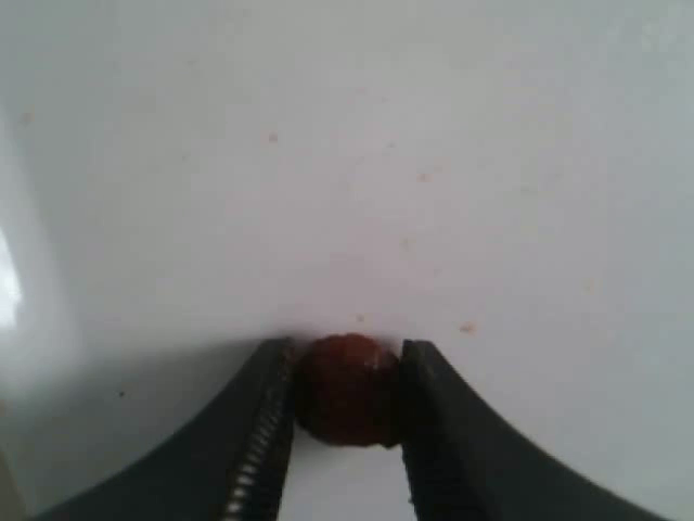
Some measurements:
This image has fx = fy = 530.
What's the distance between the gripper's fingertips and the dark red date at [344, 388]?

0.015 metres

